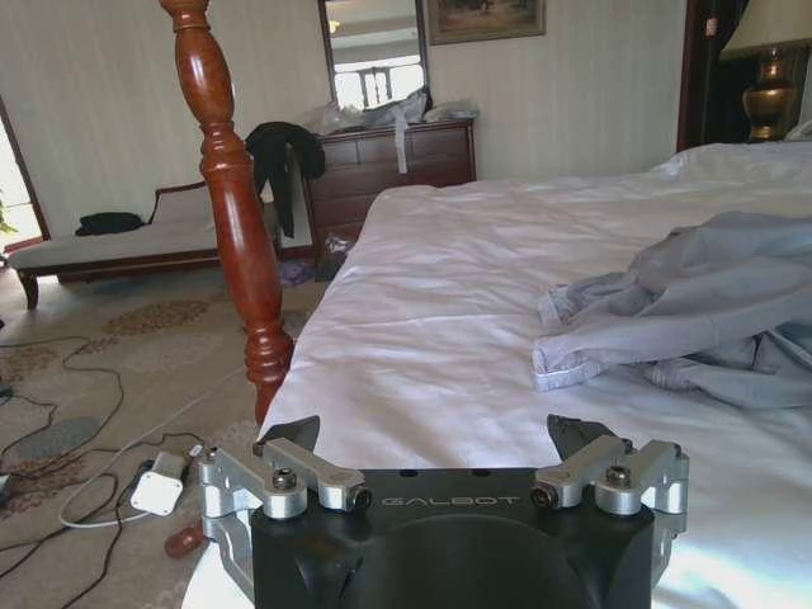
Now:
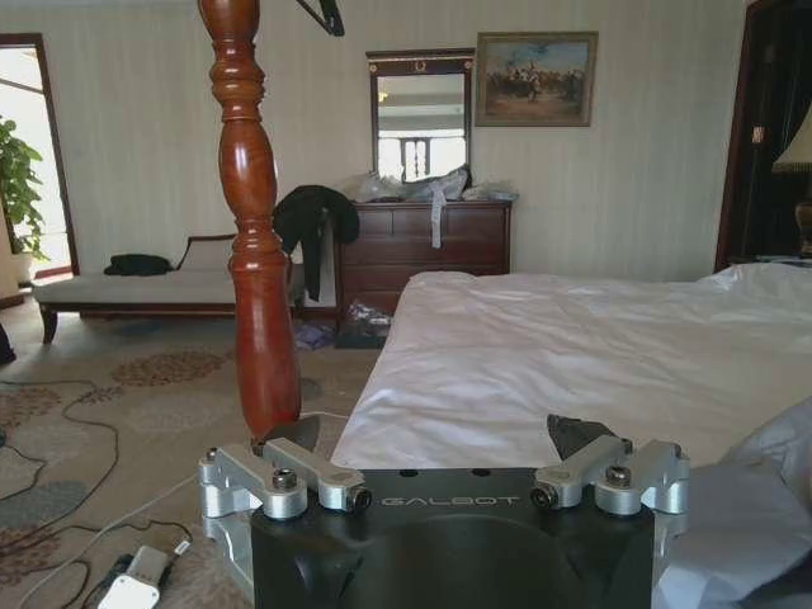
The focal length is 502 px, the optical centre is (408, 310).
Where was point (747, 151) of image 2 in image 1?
[702, 46]
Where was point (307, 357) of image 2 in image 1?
[289, 292]
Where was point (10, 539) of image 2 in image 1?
[39, 466]
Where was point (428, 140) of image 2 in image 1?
[386, 70]
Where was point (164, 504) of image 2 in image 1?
[173, 424]
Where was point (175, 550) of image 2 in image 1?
[190, 453]
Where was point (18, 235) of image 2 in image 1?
out of view
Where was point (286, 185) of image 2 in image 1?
[246, 126]
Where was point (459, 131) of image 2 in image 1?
[416, 57]
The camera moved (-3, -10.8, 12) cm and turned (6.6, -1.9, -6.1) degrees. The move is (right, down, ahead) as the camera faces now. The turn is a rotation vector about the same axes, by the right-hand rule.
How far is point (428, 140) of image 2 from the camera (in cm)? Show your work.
Match in image 1: (386, 70)
Lens distortion: small
Without the rotation = (386, 70) rotated by (-6.6, 1.9, 6.1) degrees = (425, 137)
Disparity in x = 425 − 428 = -3 px, too small to triangulate
Depth by eye ≈ 357.6 cm
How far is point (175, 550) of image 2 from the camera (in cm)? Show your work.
Match in image 1: (190, 453)
Lens distortion: small
Without the rotation = (190, 453) rotated by (-6.6, 1.9, 6.1) degrees = (184, 491)
Disparity in y = 491 − 550 = -59 px
Pixels from centre = 491 − 310 = 181 px
Depth = (focal length × move down − pixels from centre × move ahead) / disparity = (502 × (-10.8) − 181 × 12) / (-59) = (-5421.6 − 2172) / (-59) = -7593.6 / (-59) = 128.7 cm
